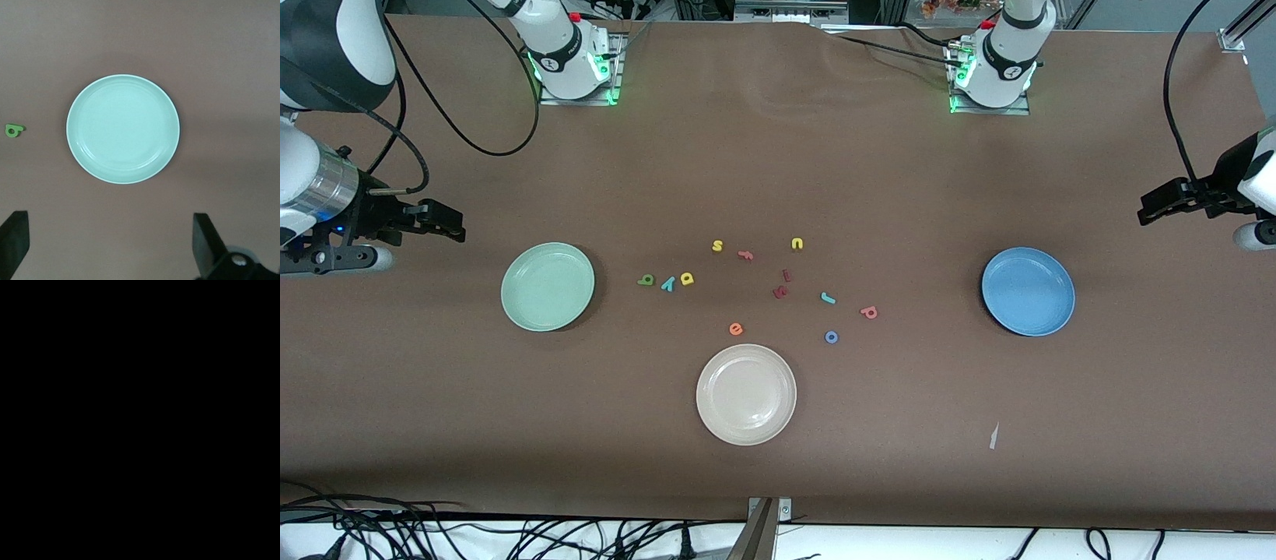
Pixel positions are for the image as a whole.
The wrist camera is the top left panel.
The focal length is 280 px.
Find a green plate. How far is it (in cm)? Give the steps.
Pixel: (123, 128)
Endpoints: (66, 129), (180, 129)
Size in the image = 180 - 66 = 114 px
Physical size ~ 19.9 cm
Depth = focal length * physical size / size in the image = 280 * 19.9 / 114 = 48.9 cm
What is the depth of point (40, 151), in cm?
52.9
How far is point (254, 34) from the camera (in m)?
0.478
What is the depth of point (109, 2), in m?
0.470
